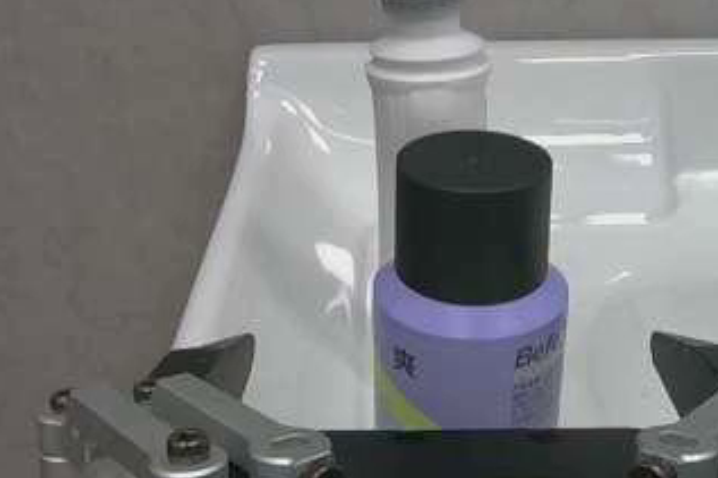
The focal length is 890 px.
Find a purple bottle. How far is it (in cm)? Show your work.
Position in the image: (467, 295)
Edge pixels: (374, 279), (562, 279)
Span in the image = 562 - 374 = 188 px
True span ≈ 4.2 cm
Depth = focal length * true span / span in the image = 890 * 4.2 / 188 = 19.9 cm
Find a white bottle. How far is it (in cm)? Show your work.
Position in the image: (429, 69)
Edge pixels: (374, 109), (485, 102)
Span in the image = sqrt((485 - 374)^2 + (109 - 102)^2) = 111 px
True span ≈ 3.4 cm
Depth = focal length * true span / span in the image = 890 * 3.4 / 111 = 27.3 cm
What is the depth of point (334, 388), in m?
0.301
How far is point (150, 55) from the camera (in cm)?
47.4
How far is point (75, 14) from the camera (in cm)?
46.3
